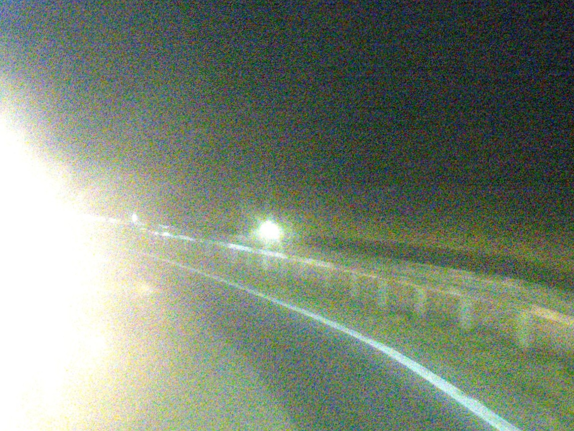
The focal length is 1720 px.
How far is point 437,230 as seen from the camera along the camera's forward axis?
2866cm

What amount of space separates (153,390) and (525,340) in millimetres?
6497

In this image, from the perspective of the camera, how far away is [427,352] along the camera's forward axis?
57.0ft

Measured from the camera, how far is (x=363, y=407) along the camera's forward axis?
13.1 metres

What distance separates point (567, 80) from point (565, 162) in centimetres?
125

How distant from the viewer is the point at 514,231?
24849 mm

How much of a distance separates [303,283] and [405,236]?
81.0 inches

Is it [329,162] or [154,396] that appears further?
[329,162]

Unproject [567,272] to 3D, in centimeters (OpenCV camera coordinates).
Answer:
(349, 70, 2151)

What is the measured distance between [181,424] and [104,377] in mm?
3204

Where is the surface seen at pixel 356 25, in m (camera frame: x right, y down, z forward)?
(1.65, -4.47, 40.92)

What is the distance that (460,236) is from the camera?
26982 millimetres

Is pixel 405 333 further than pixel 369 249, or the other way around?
pixel 369 249

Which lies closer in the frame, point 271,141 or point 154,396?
point 154,396

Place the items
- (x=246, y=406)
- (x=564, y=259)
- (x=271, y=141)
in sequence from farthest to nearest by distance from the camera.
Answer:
(x=271, y=141)
(x=564, y=259)
(x=246, y=406)

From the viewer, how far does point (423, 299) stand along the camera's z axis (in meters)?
25.2

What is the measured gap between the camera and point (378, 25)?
132ft

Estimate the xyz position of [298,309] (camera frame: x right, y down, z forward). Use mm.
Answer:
(168, 1368, 25216)

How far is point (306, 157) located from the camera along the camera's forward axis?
50.1m

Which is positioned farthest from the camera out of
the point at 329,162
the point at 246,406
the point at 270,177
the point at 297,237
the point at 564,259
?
the point at 270,177

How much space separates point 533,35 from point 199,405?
16795 millimetres

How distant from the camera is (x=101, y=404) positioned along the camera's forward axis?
44.0 feet

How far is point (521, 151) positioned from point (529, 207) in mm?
5335
